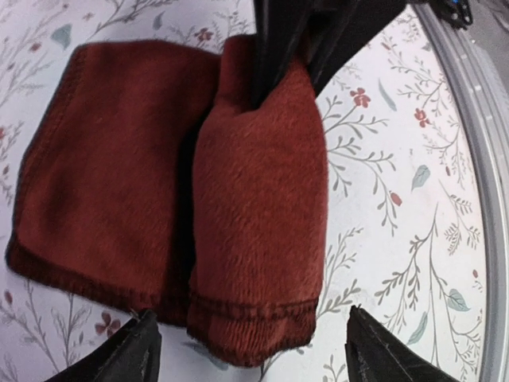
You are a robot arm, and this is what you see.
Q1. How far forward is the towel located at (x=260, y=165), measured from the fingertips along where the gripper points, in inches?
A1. I'd say 0.8 inches.

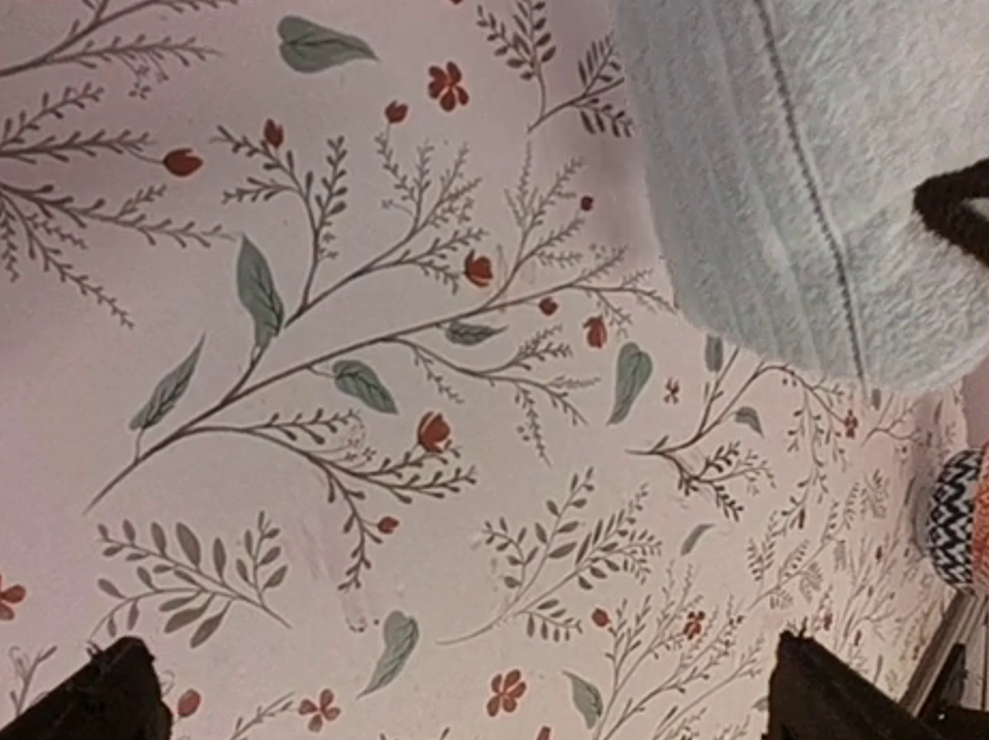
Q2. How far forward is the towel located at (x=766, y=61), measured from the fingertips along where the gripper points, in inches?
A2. I'd say 4.4 inches.

